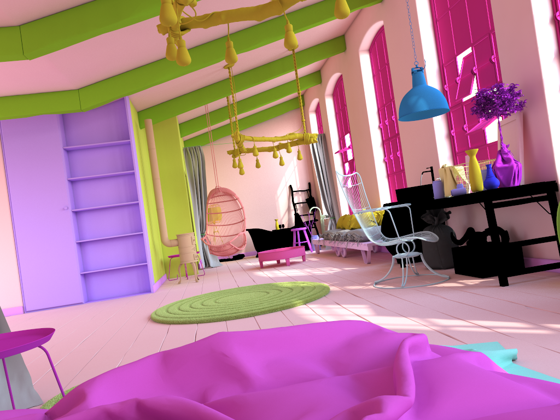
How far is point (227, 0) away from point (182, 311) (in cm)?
364

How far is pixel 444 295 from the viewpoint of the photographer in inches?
158

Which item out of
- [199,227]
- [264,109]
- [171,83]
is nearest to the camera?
[171,83]

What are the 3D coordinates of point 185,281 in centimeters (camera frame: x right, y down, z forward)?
(-165, 115, 846)

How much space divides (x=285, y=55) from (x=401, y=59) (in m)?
2.69

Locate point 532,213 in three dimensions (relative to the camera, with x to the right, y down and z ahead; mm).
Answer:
(2381, -24, 4564)

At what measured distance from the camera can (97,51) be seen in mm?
5661

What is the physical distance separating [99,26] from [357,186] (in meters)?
6.74

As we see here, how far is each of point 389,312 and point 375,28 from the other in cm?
578

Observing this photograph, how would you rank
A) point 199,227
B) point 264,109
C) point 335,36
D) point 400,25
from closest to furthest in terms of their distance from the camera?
point 400,25 < point 335,36 < point 199,227 < point 264,109

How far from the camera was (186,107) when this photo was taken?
8.69m

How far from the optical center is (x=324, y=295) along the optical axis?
15.8ft

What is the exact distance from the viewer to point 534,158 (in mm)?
4447

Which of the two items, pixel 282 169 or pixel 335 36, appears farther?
pixel 282 169

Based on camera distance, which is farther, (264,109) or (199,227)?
(264,109)

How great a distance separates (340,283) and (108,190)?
13.3 ft

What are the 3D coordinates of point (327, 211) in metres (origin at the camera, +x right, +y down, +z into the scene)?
(1.12, -0.10, 11.44)

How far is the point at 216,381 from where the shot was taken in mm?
1306

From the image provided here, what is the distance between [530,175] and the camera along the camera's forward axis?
4.52 metres

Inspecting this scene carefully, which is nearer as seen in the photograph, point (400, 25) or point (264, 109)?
point (400, 25)

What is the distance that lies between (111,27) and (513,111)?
12.6 feet

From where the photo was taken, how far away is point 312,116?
42.3 feet

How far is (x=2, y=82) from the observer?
586 cm
